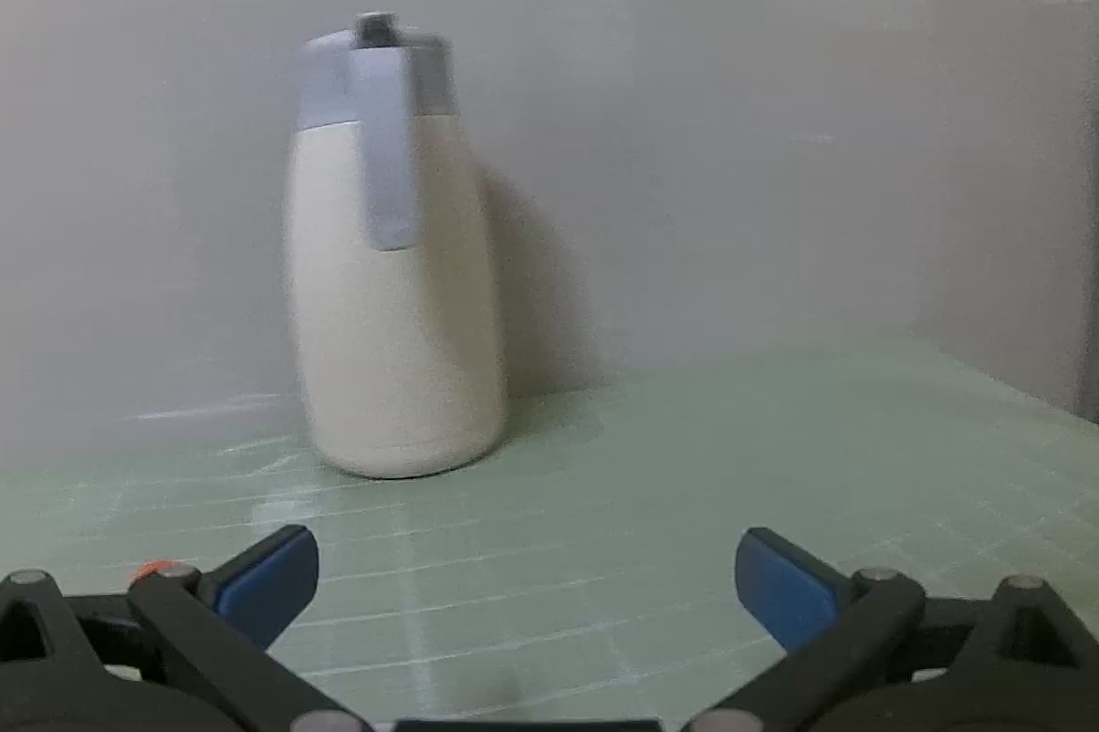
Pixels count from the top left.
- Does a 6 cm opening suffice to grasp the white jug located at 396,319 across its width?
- no
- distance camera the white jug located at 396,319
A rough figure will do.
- 15 in
